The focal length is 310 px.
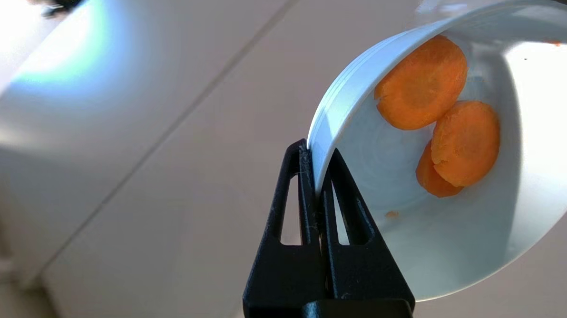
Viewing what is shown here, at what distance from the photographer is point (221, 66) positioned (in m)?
0.40

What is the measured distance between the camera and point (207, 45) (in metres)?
0.42

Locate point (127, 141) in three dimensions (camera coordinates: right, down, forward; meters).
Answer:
(-0.209, -0.024, 0.415)

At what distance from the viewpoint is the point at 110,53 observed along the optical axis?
0.48 m

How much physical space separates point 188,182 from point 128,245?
0.10 metres

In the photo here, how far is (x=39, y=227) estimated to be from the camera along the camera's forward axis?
416mm

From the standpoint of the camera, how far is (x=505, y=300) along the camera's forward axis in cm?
24.0

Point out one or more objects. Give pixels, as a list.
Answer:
- dish (455, 238)

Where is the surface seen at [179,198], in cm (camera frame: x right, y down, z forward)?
(-12.3, 4.6, 36.2)

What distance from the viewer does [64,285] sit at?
1.230 ft

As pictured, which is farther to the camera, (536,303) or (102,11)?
(102,11)

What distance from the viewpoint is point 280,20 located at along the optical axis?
0.40m

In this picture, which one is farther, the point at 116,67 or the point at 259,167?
the point at 116,67

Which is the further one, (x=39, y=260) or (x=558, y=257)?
(x=39, y=260)

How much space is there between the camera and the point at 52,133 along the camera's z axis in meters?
0.47

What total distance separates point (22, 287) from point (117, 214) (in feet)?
0.50

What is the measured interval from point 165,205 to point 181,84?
16.2 cm

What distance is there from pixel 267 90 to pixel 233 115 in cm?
5.0
